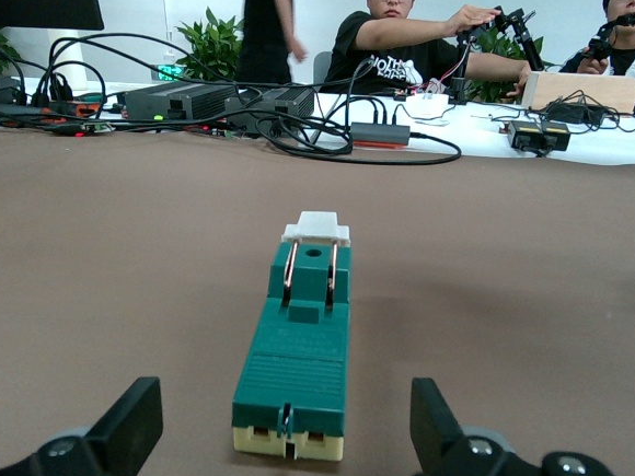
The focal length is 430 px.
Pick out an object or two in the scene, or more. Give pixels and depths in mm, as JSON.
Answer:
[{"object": "load switch", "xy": [297, 351], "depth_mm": 183}]

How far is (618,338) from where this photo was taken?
0.249 metres

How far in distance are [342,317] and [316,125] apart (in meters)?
0.513

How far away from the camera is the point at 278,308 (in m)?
0.212

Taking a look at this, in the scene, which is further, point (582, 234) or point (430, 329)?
point (582, 234)

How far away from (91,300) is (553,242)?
36.4 cm

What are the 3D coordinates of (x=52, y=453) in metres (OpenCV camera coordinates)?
(-0.064, 0.052, 0.102)

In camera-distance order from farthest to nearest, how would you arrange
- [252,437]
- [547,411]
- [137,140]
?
[137,140], [547,411], [252,437]

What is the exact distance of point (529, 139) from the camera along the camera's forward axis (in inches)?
27.69

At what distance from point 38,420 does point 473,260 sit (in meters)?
0.291

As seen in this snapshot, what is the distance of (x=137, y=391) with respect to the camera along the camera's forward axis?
5.33 inches

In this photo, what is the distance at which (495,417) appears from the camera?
19.2 cm

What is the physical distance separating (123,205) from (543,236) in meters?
0.390

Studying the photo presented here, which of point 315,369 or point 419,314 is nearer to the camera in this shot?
point 315,369

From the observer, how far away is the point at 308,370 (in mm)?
174

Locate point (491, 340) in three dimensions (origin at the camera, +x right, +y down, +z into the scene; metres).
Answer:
(0.101, 0.060, 0.243)

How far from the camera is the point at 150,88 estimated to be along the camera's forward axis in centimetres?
77.6

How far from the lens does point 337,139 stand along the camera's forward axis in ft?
2.234
